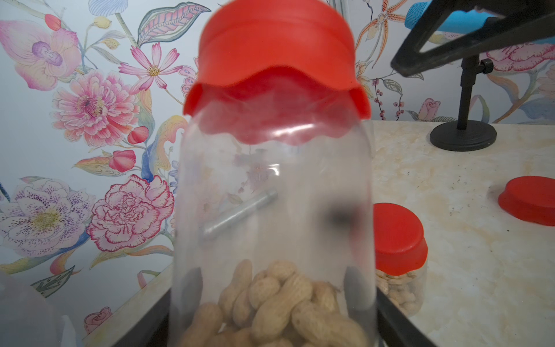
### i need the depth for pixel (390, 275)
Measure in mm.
194 mm

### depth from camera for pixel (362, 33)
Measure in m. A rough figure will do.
0.63 m

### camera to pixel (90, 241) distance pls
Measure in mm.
365 mm

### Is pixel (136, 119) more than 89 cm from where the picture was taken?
no

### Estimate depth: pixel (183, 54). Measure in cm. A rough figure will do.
40 cm

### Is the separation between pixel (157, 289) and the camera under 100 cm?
yes

